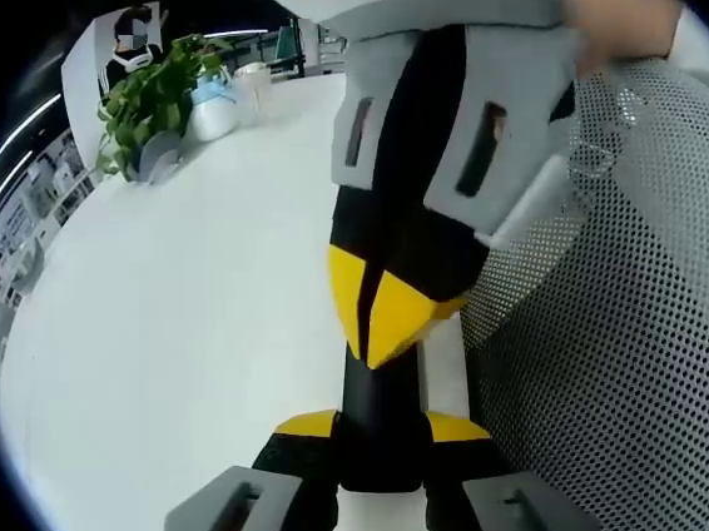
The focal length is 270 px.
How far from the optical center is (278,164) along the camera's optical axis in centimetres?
31.8

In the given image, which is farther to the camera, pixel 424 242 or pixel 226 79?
pixel 226 79

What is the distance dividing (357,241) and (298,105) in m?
0.596

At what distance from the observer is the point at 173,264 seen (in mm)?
216

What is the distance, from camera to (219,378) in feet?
0.464

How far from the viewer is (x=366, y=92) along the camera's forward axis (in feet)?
0.278

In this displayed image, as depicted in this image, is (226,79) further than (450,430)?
Yes

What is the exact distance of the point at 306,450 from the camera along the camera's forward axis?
0.229 ft

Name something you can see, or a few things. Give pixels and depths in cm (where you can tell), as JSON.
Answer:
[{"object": "potted plant", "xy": [157, 103]}, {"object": "white table", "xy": [182, 322], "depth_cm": 17.2}, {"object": "slim black remote", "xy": [382, 416], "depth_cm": 10.2}]

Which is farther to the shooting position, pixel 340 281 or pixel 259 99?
pixel 259 99

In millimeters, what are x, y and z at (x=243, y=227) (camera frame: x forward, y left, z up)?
(237, 107, 37)

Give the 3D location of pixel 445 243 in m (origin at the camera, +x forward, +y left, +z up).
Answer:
(0.074, -0.026, 0.007)

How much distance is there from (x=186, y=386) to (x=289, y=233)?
0.148 metres

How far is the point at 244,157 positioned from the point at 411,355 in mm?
371

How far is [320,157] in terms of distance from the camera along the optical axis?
31.9cm

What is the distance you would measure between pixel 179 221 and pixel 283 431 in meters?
0.285

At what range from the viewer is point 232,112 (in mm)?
464

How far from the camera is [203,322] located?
0.559 feet
